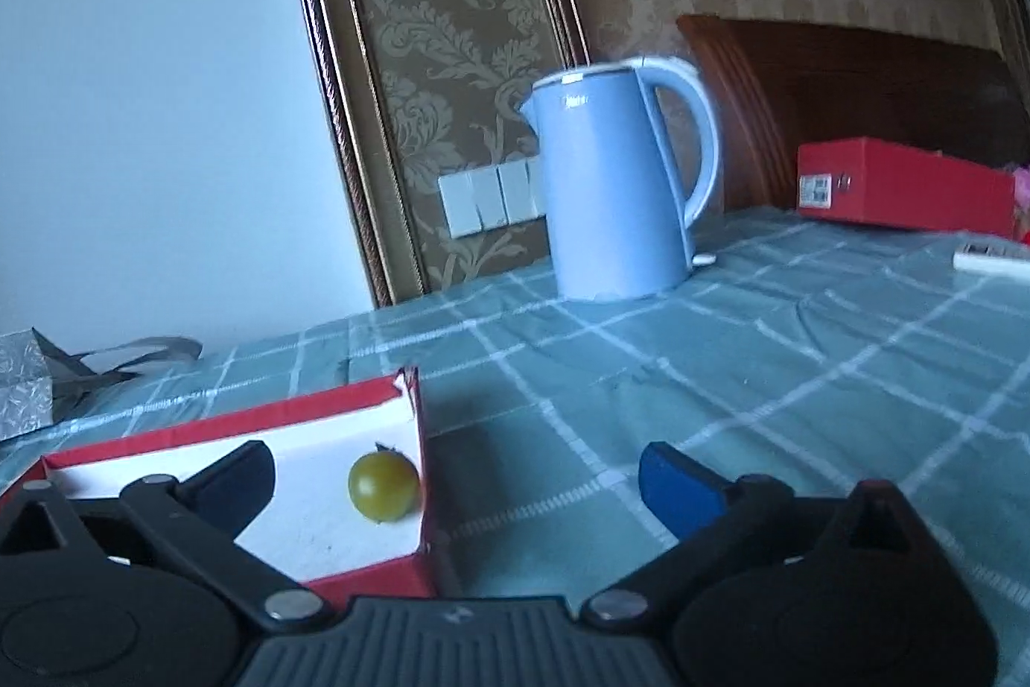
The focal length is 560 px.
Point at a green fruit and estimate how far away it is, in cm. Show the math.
Pixel: (383, 485)
Edges: (362, 456), (406, 515)
Span in pixels = √((406 - 362)² + (515 - 456)²) = 74 px
Actual span ≈ 3.7 cm
Distance from the camera = focal length · actual span / span in pixels = 560 · 3.7 / 74 = 28.0 cm
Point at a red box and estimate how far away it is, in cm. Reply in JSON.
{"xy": [901, 185], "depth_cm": 47.2}
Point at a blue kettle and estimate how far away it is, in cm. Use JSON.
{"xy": [614, 185], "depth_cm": 51.4}
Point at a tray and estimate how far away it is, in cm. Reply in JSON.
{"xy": [372, 578], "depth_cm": 18.4}
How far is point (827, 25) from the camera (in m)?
0.909
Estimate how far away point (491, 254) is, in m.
0.816
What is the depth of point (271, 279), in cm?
79.4
